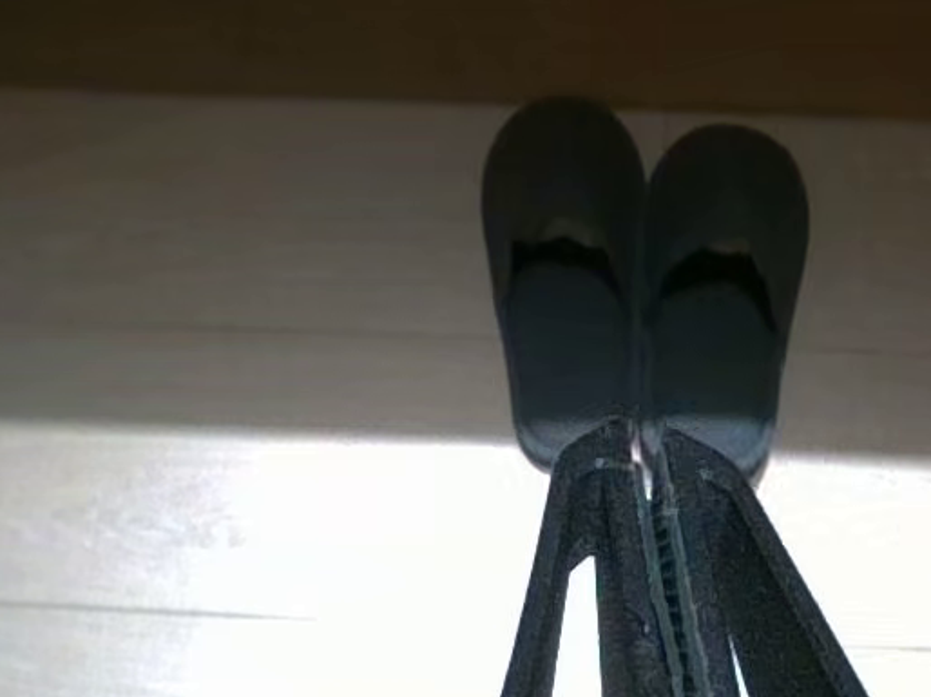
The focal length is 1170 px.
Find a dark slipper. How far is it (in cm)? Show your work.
Location: (562, 190)
Opposite edges: (493, 284), (631, 284)
Apparent size = 631 - 493 = 138 px
Physical size ≈ 9.0 cm
Distance from the camera = focal length · physical size / apparent size = 1170 · 9.0 / 138 = 76.3 cm
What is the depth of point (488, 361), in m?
0.759
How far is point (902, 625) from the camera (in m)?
0.691
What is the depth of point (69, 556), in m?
0.713
